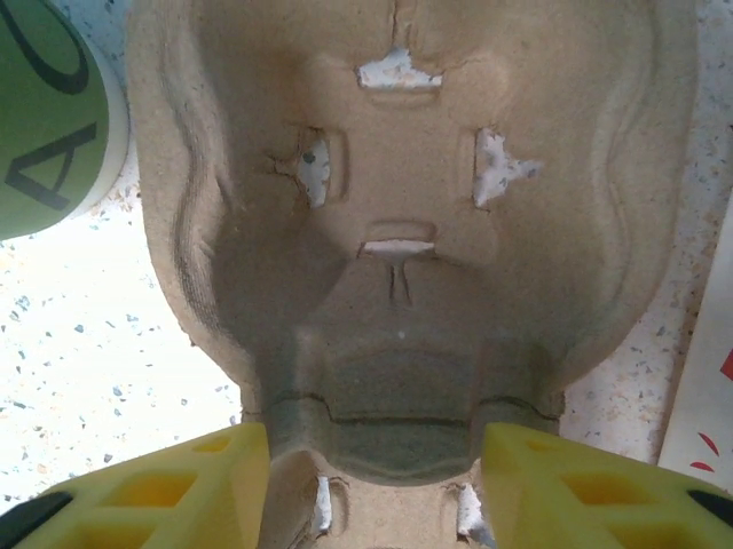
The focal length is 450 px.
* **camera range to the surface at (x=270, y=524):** 0.117 metres
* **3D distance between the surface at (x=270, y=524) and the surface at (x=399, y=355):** 0.062 metres
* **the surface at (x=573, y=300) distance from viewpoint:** 0.092 metres
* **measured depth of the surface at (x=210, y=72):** 0.087 metres
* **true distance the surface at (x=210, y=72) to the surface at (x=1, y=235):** 0.063 metres
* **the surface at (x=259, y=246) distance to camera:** 0.107 metres
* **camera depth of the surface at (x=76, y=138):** 0.103 metres
